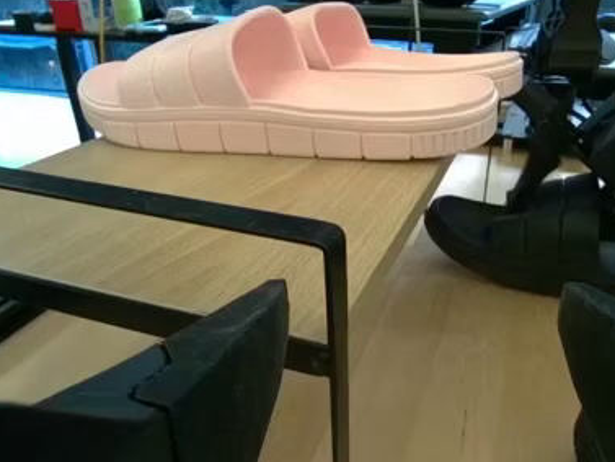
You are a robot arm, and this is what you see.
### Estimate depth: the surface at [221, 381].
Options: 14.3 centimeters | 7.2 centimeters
7.2 centimeters

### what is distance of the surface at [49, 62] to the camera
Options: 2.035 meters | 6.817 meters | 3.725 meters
3.725 meters

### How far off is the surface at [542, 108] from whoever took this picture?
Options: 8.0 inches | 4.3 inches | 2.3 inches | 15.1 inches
15.1 inches

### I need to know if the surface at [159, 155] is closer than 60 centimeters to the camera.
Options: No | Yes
Yes

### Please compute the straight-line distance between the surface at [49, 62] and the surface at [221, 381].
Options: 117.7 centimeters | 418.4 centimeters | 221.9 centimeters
418.4 centimeters

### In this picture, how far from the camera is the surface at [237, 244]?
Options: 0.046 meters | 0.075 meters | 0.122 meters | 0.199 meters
0.199 meters

